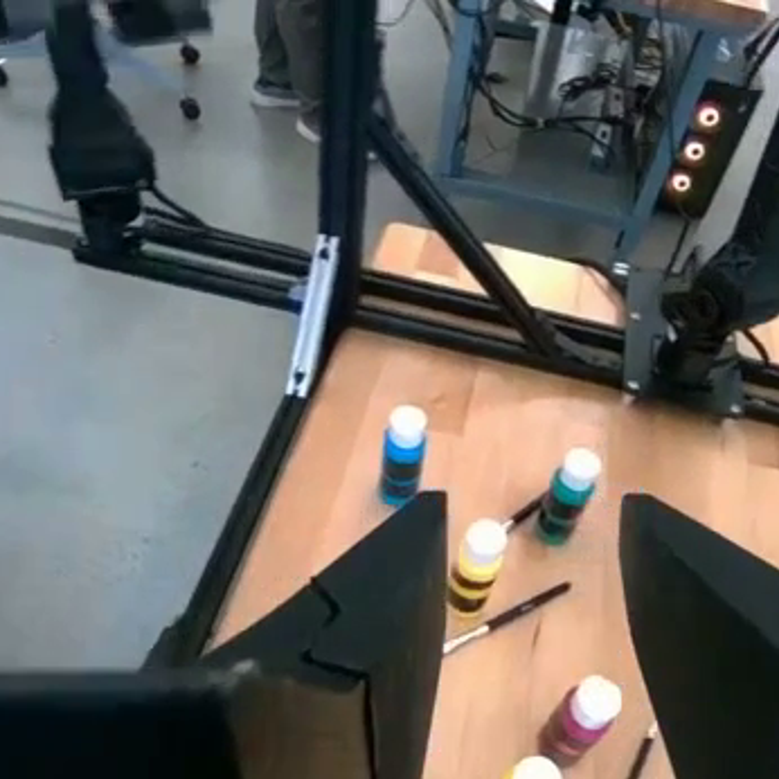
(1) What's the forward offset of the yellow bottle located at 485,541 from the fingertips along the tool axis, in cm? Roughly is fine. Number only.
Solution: 35
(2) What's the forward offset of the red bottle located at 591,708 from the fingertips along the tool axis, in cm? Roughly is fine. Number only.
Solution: 25
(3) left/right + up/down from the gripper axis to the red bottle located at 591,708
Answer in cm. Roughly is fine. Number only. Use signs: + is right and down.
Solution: 6, 28
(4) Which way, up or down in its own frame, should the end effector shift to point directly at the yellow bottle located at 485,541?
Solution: down
